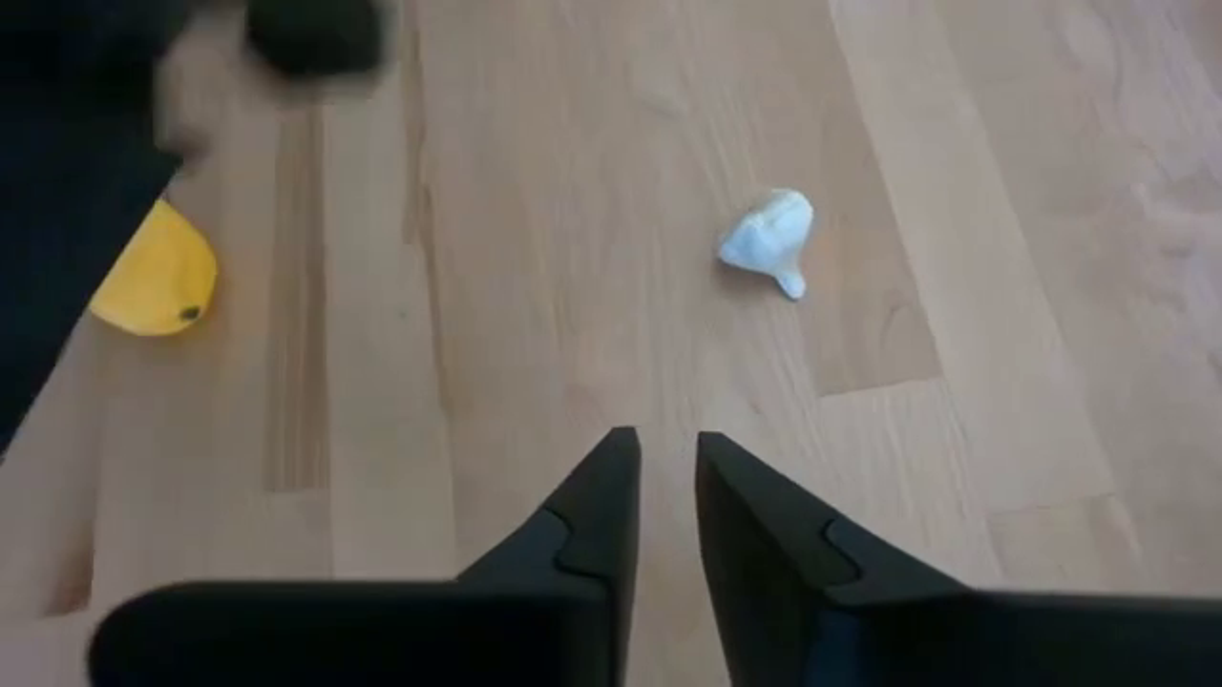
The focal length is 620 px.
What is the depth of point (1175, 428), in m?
0.216
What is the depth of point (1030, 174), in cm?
24.7
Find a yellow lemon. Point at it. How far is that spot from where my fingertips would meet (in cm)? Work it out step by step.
Where the fingertips would meet: pixel (675, 452), depth ~ 10.9 cm
Yellow lemon: pixel (155, 292), depth ~ 22.7 cm
Forward = object depth - fingertip depth = 22.7 - 10.9 = 11.8 cm
Right of the fingertips ~ -18.1 cm
Down from the fingertips ~ -3.8 cm
Distance = sqrt(forward**2 + right**2 + down**2) = sqrt(11.8**2 + (-18.1)**2 + (-3.8)**2) = 21.9 cm
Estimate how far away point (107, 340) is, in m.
0.258
